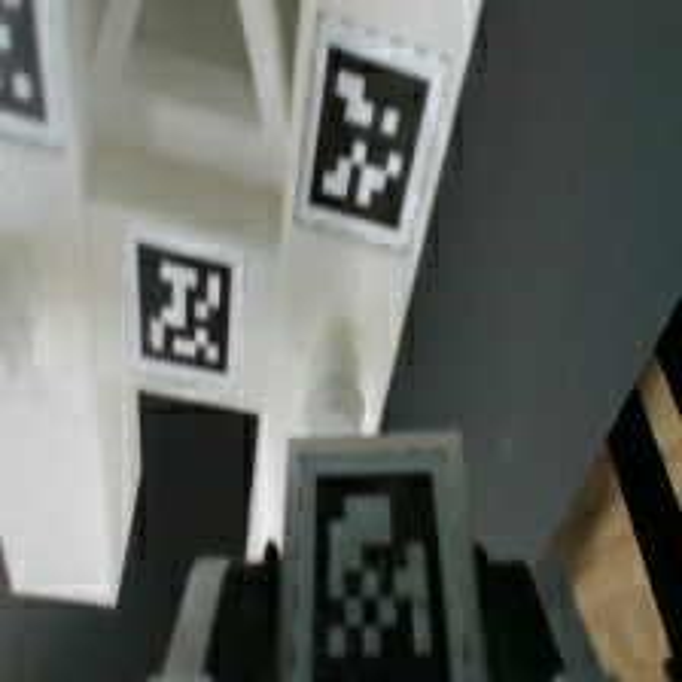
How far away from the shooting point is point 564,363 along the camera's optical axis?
0.267 m

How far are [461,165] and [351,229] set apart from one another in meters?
0.126

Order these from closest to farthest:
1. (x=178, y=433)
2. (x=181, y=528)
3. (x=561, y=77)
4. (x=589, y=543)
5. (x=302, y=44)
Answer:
(x=302, y=44) → (x=561, y=77) → (x=178, y=433) → (x=181, y=528) → (x=589, y=543)

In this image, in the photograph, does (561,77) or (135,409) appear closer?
(135,409)

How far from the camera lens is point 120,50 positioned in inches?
3.74

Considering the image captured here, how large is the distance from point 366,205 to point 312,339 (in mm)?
25

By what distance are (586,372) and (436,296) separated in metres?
0.095

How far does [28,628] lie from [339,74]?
385 mm

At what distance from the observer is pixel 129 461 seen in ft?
0.523

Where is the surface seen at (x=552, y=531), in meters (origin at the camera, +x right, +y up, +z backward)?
(0.142, -0.076, -0.332)

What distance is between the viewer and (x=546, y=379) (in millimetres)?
271

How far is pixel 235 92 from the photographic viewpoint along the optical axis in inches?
4.11

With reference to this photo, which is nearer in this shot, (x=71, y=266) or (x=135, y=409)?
(x=71, y=266)

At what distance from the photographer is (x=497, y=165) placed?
0.706 feet

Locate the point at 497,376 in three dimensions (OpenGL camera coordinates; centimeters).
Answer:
(8.5, -1.3, -26.9)

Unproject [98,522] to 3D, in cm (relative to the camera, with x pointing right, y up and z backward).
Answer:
(-7.1, -3.0, -13.9)

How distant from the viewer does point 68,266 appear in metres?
0.103

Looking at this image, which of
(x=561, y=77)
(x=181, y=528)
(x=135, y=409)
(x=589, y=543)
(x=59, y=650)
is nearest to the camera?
(x=135, y=409)

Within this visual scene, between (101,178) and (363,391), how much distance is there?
6.4 centimetres

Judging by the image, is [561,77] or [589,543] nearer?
[561,77]

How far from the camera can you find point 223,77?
4.14 inches

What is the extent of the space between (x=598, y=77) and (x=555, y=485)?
6.41 inches

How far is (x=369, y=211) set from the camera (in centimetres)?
10.1
